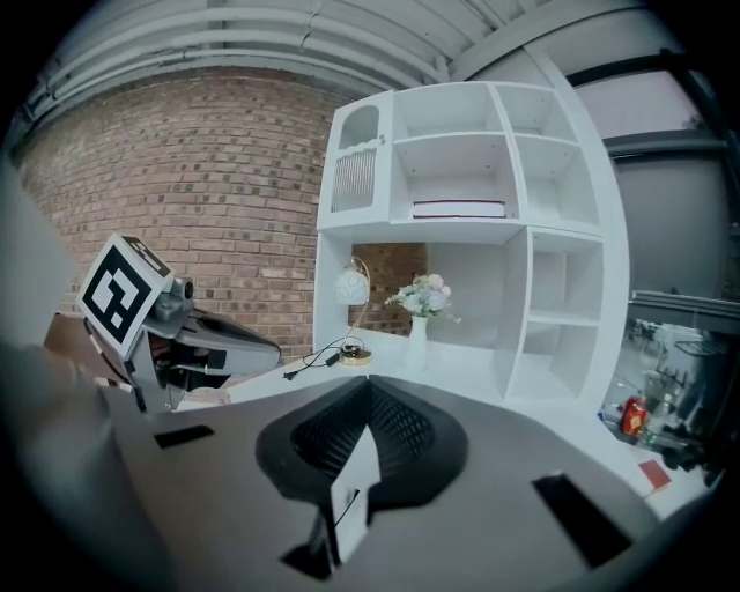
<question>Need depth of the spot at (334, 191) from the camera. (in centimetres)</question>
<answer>60.5 centimetres.</answer>
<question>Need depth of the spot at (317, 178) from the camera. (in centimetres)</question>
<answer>84.2 centimetres.</answer>
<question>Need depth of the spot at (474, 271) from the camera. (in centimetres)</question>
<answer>91.4 centimetres.</answer>
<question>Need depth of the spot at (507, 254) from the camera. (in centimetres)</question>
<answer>53.6 centimetres.</answer>
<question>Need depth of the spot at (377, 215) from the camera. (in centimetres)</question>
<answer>52.3 centimetres.</answer>
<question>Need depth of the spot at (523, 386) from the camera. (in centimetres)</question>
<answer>42.5 centimetres.</answer>
